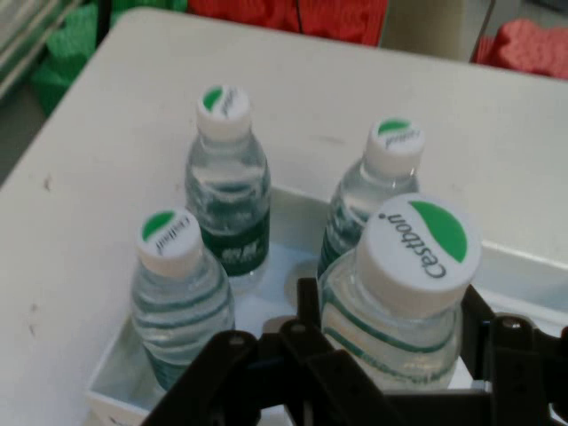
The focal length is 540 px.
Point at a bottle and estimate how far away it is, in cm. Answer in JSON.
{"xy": [182, 296], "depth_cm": 27.8}
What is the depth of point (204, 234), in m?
0.378
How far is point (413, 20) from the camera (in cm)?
163.3
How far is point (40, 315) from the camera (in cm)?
43.9
